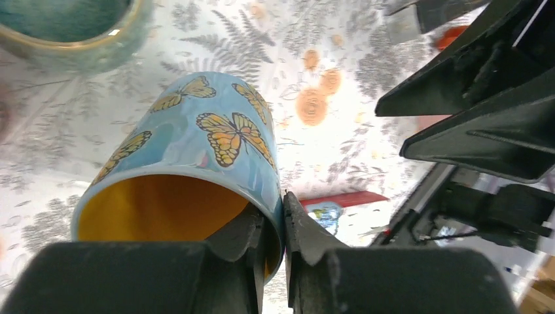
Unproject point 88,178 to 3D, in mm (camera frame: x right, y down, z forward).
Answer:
(-169, 17, 248)

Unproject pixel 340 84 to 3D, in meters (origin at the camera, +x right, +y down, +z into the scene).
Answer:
(0.078, -0.097, 0.357)

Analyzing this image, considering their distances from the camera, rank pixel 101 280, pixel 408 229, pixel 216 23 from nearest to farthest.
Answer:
pixel 101 280, pixel 216 23, pixel 408 229

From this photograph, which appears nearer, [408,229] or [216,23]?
[216,23]

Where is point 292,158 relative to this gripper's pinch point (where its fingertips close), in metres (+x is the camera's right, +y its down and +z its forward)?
(0.019, -0.020, 0.195)

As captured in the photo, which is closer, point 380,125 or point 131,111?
point 131,111

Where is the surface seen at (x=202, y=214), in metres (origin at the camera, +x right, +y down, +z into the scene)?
(-0.045, 0.032, 0.165)

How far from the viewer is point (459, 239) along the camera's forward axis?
0.558 metres

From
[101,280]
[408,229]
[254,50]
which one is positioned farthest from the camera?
[408,229]

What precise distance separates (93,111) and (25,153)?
0.194 feet

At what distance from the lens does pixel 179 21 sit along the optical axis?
25.9cm

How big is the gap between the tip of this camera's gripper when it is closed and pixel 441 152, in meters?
0.101

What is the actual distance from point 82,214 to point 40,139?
0.580 ft

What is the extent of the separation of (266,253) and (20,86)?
0.776 feet

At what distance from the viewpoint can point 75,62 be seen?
173 millimetres

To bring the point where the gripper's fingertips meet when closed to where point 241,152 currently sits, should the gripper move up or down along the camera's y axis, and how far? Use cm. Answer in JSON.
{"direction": "up", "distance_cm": 2.2}

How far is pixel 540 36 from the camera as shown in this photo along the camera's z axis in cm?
16.7

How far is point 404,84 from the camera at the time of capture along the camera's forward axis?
187 millimetres

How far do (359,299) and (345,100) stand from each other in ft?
1.174

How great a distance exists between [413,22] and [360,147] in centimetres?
16.9

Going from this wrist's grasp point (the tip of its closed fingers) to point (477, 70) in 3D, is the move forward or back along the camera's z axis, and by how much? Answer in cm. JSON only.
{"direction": "forward", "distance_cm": 3.4}

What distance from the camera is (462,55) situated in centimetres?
17.5

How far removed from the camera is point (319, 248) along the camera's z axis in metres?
0.073

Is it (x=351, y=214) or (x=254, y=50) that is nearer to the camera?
(x=254, y=50)

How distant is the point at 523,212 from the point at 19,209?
0.566 metres

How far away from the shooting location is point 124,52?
241 millimetres

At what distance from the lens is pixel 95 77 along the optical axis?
23.6 cm
